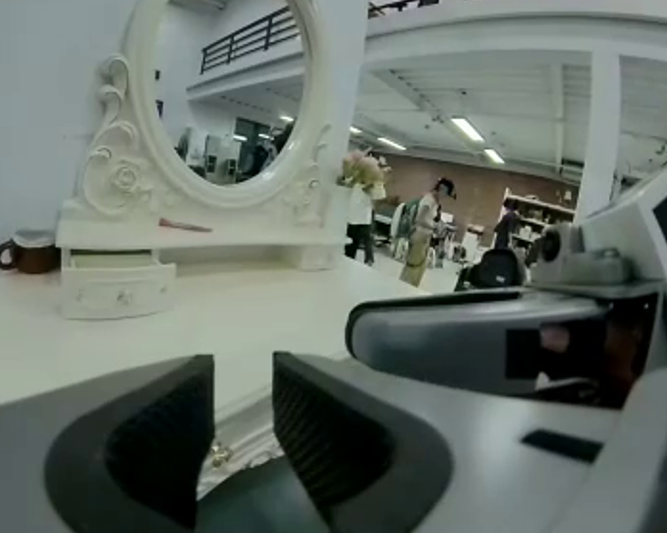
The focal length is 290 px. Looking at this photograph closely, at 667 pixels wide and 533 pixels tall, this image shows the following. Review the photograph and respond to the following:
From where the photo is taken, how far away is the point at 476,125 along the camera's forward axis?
465.3 cm

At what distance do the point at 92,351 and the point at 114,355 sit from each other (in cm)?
2.8

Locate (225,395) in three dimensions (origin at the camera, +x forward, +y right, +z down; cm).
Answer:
(31.1, -11.6, 15.4)

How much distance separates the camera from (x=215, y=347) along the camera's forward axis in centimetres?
38.2

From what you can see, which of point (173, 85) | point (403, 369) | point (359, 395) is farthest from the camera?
point (173, 85)

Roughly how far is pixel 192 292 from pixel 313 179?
0.503 metres

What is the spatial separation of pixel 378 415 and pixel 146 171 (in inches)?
23.13

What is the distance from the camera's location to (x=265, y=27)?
57.4cm

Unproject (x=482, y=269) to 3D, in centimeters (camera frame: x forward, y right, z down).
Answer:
(216.2, 109.0, 4.0)

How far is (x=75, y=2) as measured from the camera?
0.245 m

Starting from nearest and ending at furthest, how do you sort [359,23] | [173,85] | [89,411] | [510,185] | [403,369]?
[89,411]
[403,369]
[173,85]
[359,23]
[510,185]

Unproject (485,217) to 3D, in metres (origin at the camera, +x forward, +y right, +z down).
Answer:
(5.750, 3.053, -0.880)

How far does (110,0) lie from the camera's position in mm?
289

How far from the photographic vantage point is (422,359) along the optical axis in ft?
0.356

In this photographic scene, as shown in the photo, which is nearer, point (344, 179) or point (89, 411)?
point (89, 411)

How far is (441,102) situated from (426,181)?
5.369 feet

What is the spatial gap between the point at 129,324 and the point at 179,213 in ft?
0.988

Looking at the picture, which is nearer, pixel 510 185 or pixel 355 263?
pixel 355 263

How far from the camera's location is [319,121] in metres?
0.772

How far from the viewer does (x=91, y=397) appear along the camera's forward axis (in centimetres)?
6.1

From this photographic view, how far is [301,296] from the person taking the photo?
0.635 metres

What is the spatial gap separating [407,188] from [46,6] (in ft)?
18.895

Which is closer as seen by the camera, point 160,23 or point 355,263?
point 160,23
